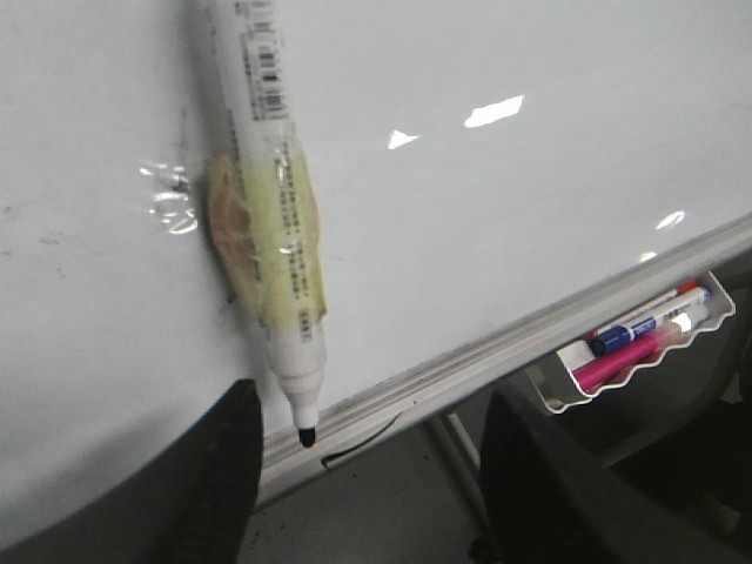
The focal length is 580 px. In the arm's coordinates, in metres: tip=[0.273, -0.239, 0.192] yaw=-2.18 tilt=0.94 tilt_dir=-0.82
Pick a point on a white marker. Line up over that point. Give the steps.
White marker: pixel (272, 222)
Where the gripper would land: (294, 493)
Offset right in the picture: about -0.024 m
Offset up in the picture: about 0.049 m
Picture right, in the arm's axes = (cos(yaw), sin(yaw)) = (cos(-2.18), sin(-2.18)) = (-0.572, -0.820)
Picture up, in the arm's axes = (-sin(yaw), cos(yaw)) = (0.820, -0.572)
Move = offset right * picture right + offset up * picture up = -0.024 * (-0.572, -0.820) + 0.049 * (0.820, -0.572) = (0.054, -0.008) m
Target = tip + move = (0.273, -0.239) + (0.054, -0.008) = (0.327, -0.247) m
Distance to move = sqrt(0.054^2 + (-0.008)^2) = 0.055 m
Lined up before the move (within 0.02 m)? 0.055 >= 0.02, so no
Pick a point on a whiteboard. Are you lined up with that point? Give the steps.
Whiteboard: pixel (494, 222)
Where the gripper would land: (294, 493)
Offset right in the picture: about 0.059 m
Offset up in the picture: about 0.091 m
Picture right, in the arm's axes = (cos(yaw), sin(yaw)) = (cos(-2.18), sin(-2.18)) = (-0.572, -0.820)
Picture up, in the arm's axes = (-sin(yaw), cos(yaw)) = (0.820, -0.572)
Move = offset right * picture right + offset up * picture up = 0.059 * (-0.572, -0.820) + 0.091 * (0.820, -0.572) = (0.041, -0.100) m
Target = tip + move = (0.273, -0.239) + (0.041, -0.100) = (0.314, -0.339) m
Distance to move = sqrt(0.041^2 + (-0.100)^2) = 0.108 m
Lined up (within 0.02 m)? 0.108 >= 0.02, so no
